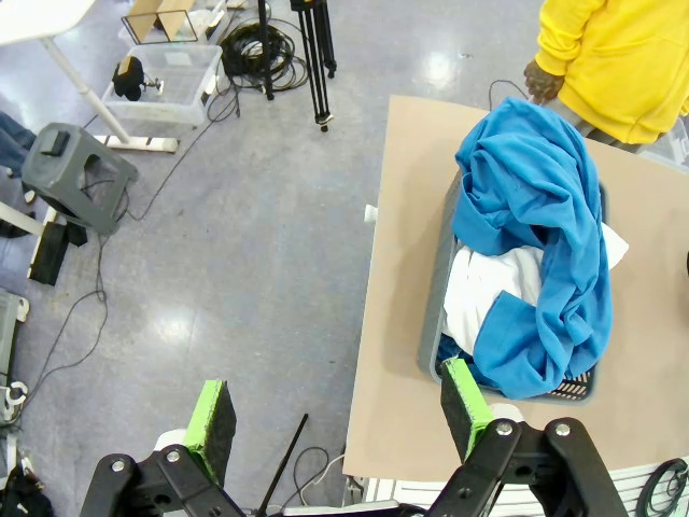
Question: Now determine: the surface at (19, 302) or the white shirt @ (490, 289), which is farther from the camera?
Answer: surface at (19, 302)

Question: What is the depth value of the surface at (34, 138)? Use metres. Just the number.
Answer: 1.43

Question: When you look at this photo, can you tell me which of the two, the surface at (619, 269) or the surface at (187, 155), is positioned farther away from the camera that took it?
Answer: surface at (187, 155)

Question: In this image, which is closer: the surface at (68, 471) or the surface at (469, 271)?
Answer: surface at (469, 271)

